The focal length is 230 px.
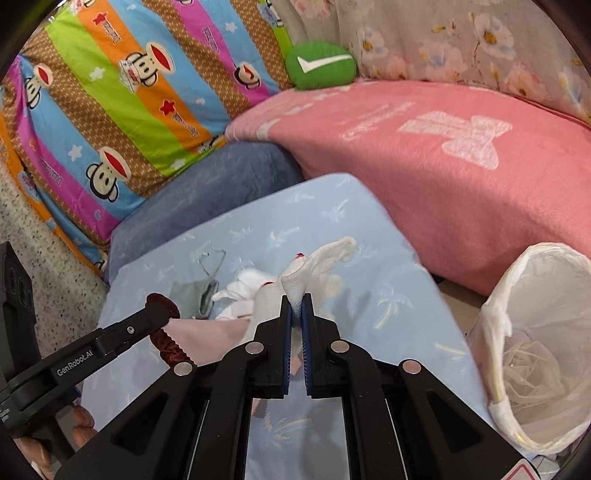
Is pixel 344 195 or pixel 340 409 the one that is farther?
pixel 344 195

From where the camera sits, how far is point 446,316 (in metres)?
0.185

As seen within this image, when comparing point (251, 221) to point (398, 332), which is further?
point (251, 221)

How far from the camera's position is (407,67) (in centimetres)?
66.9

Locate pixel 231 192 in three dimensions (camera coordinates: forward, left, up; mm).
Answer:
(643, 195, 165)

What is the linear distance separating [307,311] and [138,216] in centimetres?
87.1

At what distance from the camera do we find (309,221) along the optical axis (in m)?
0.348

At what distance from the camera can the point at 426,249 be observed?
389mm

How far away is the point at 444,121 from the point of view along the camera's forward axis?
358 millimetres

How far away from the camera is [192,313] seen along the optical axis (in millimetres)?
288

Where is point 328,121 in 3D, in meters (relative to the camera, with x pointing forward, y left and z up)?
(0.519, -0.082, 0.325)

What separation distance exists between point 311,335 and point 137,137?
3.101ft

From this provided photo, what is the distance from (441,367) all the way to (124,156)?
1044 mm

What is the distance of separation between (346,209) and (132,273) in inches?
19.99

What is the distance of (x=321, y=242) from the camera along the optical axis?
12.22 inches

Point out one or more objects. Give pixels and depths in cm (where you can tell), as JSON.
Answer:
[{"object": "striped cartoon pillow", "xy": [110, 91]}, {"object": "white knit glove", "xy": [317, 263], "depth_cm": 14.5}, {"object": "white bag", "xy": [531, 343]}, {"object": "pale pink cloth", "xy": [213, 340]}, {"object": "pink blanket", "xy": [462, 165], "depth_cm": 26.0}]

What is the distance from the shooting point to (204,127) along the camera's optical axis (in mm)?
825

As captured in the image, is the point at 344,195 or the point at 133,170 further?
the point at 133,170
